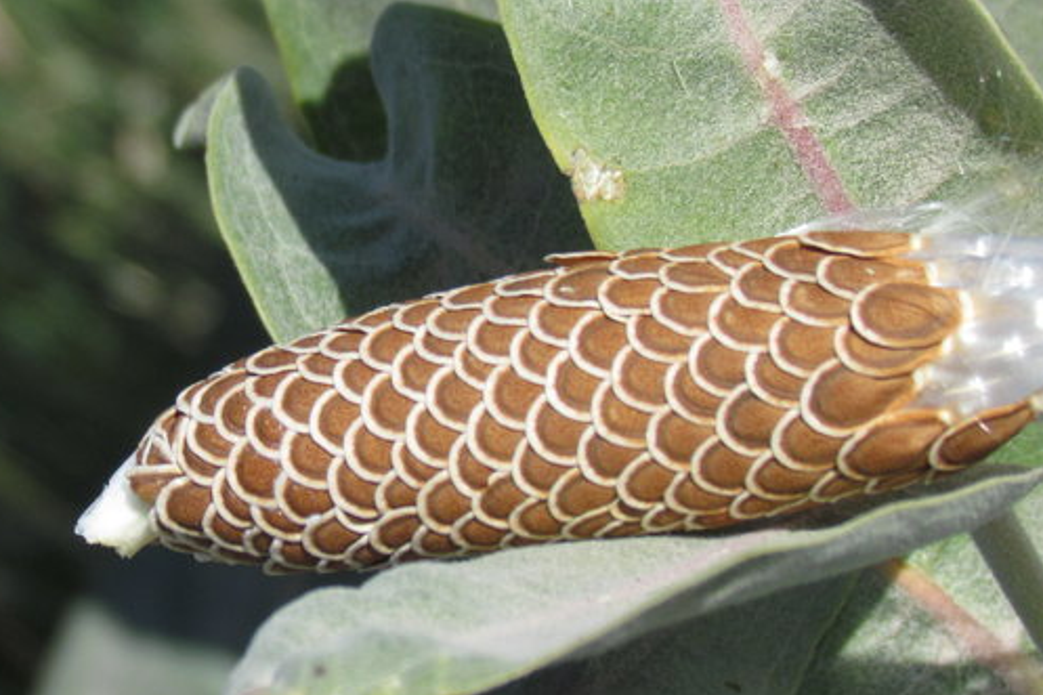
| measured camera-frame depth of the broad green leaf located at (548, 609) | 190 mm |
